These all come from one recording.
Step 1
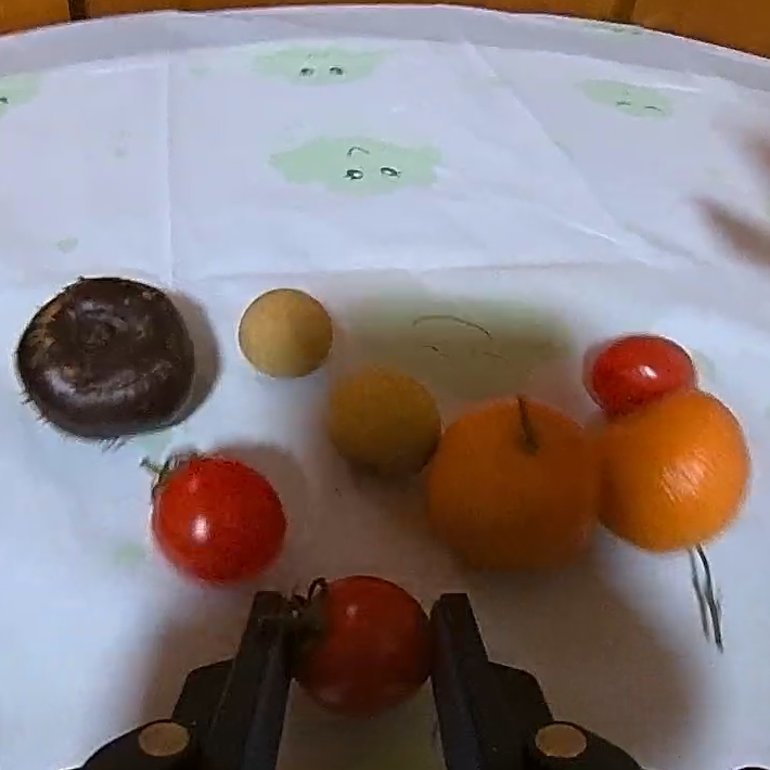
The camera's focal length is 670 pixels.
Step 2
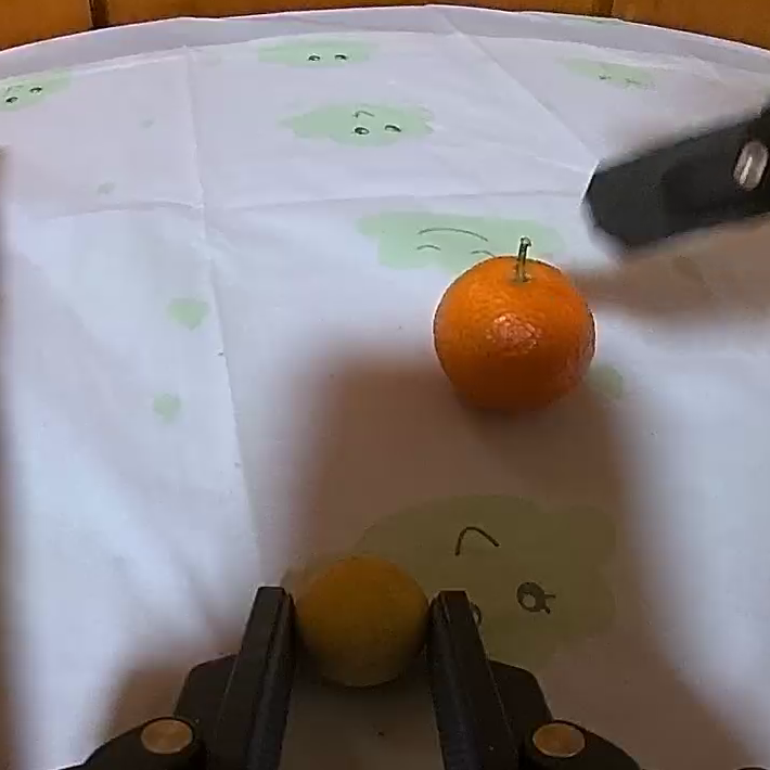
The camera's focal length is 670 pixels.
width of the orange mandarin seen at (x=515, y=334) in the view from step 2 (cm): 3.8
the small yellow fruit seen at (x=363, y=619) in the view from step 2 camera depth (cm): 11.1
